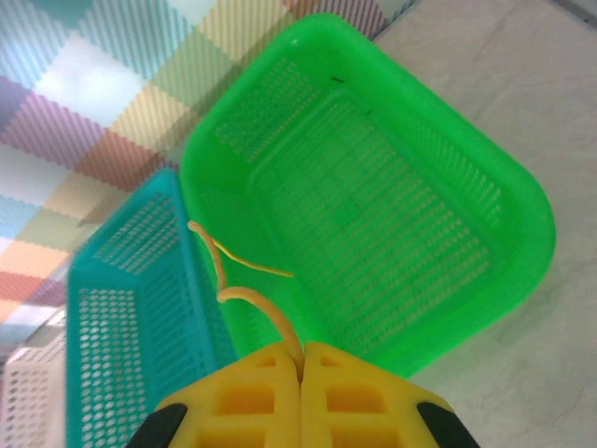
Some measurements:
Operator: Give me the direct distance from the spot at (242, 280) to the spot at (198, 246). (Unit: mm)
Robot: Estimated: 63 mm.
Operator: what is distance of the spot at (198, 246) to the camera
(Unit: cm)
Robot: Depth: 40 cm.
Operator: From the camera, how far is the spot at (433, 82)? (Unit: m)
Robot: I'd estimate 0.40 m.
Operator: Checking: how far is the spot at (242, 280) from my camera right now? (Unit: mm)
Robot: That's 382 mm.
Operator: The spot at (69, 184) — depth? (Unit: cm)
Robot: The depth is 52 cm.
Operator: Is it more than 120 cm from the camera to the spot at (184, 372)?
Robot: no
